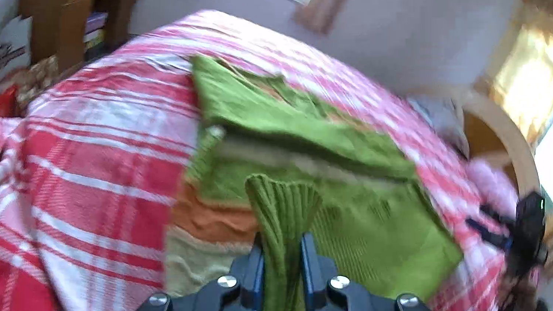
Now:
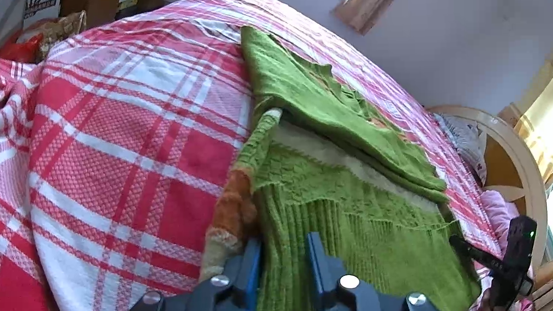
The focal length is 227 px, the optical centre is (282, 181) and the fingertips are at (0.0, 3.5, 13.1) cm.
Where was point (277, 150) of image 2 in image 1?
[223, 162]
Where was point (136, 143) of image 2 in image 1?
[108, 175]
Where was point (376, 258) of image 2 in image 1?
[339, 242]
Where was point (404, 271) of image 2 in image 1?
[373, 249]
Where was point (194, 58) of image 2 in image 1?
[149, 96]
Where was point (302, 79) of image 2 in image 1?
[248, 95]
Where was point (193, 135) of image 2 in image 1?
[151, 162]
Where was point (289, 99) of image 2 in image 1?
[231, 117]
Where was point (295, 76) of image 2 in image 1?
[241, 94]
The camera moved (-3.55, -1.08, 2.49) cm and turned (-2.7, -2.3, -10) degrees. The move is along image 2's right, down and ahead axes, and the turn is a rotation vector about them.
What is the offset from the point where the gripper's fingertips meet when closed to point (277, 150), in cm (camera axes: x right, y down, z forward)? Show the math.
Same point in image 1: (223, 162)
Lens distortion: small
With the camera's turn undone = (223, 162) rotated by (2.7, 2.3, 10) degrees = (237, 142)
Parallax in x = 237 - 277 = -40 px
Pixels from centre = 237 - 282 = -45 px
Depth = (focal length * move right - pixels from centre * move ahead) / parallax = (227 * (-3.55) - (-45) * 2.49) / (-40) = (-805.85 - (-112.05)) / (-40) = -693.8 / (-40) = 17.3 cm
Right of the camera = (x - centre x) * depth / focal length = (277 - 282) * 17.3 / 227 = -0.4 cm
Down from the camera = (y - centre y) * depth / focal length = (150 - 181) * 17.3 / 227 = -2.4 cm
Offset = (right, down, depth) - fingertips = (-0.4, -2.4, 17.3) - (0.0, 3.5, 13.1) = (-0.4, -5.9, 4.2) cm
Between the fingers? no
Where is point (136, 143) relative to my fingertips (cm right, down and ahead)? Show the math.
Same point in image 1: (108, 175)
Lens distortion: too large to triangulate
Depth ~ 11.2 cm
Right of the camera ~ -8.5 cm
Down from the camera ~ -2.2 cm
Offset = (right, down, depth) - fingertips = (-8.5, -2.2, 11.2) - (0.0, 3.5, 13.1) = (-8.5, -5.7, -1.9) cm
Between the fingers? no
